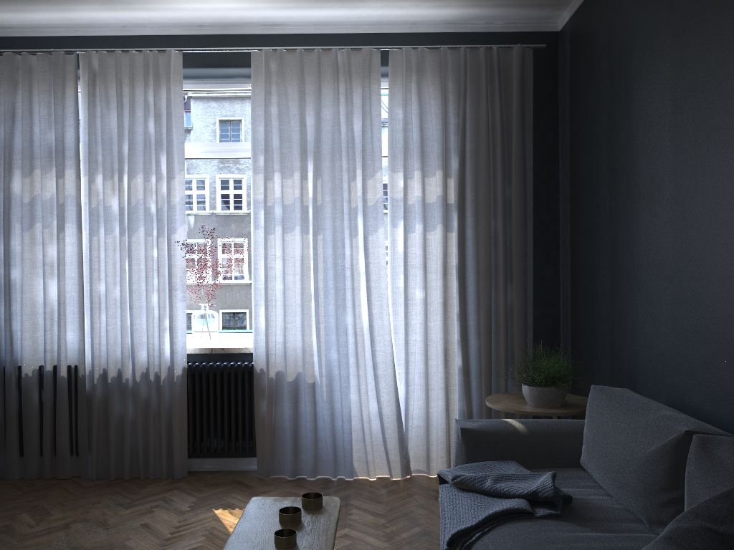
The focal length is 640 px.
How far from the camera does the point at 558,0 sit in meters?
3.93

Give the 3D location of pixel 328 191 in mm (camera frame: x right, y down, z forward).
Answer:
(-249, -608, 4128)

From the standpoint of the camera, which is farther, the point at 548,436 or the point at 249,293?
the point at 249,293

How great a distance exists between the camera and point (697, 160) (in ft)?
8.35

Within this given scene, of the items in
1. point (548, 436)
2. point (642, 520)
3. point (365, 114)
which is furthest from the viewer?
point (365, 114)

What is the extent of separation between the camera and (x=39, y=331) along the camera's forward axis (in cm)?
417

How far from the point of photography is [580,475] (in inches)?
109

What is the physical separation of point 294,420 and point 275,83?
2.18 m

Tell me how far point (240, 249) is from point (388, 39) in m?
1.77

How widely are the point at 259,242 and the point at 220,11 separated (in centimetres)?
149

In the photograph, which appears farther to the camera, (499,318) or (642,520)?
(499,318)

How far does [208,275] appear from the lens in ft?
14.8

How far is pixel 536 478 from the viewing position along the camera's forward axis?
2542 mm

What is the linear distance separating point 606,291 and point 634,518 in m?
1.49

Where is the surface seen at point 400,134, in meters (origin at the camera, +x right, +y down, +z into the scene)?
(0.22, -0.97, 4.12)

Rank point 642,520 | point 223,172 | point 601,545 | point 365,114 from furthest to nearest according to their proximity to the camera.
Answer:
1. point 223,172
2. point 365,114
3. point 642,520
4. point 601,545

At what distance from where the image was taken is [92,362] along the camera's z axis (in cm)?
409

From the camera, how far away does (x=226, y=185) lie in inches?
178

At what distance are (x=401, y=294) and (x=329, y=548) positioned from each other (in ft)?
8.11

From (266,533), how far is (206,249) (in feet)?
8.20

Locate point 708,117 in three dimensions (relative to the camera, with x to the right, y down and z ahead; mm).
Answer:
(1320, -650, 2456)

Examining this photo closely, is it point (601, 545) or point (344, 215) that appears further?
point (344, 215)

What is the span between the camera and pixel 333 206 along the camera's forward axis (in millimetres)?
4100
